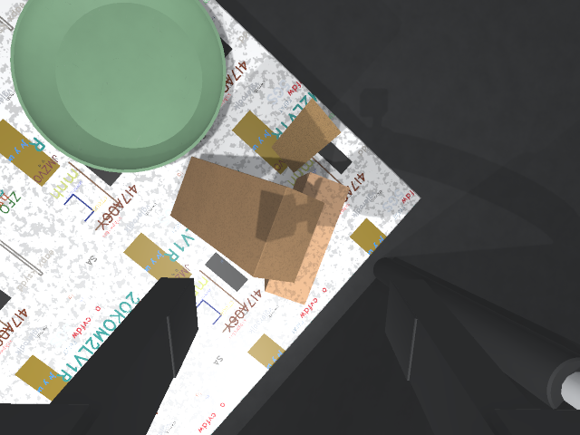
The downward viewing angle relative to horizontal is 83 deg.
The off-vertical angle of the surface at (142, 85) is 90 deg.
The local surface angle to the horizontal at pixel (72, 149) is 47 deg.
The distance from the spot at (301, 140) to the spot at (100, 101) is 0.245 metres.
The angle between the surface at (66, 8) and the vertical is 54 deg.
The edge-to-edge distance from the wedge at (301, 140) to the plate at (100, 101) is 0.075 metres.
